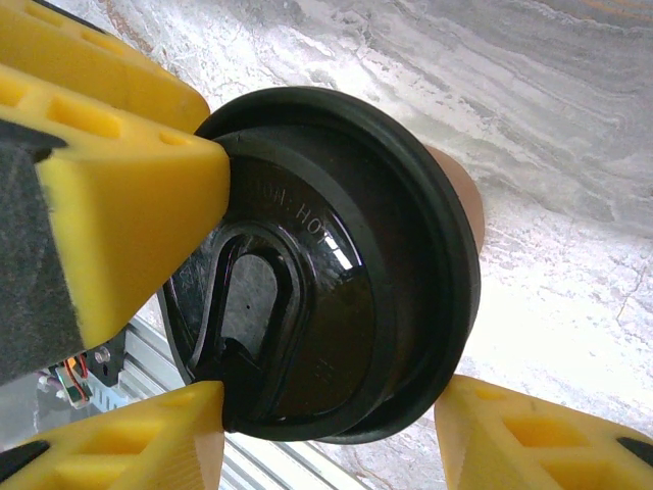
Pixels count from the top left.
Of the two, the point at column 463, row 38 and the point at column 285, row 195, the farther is the point at column 463, row 38.
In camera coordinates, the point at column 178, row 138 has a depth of 7.2 centimetres.
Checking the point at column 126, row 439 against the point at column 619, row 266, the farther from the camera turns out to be the point at column 619, row 266.
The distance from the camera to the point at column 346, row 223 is 7.1 centimetres.
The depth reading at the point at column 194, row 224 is 7.5 centimetres.
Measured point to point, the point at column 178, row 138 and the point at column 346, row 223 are 3.4 centimetres apart.
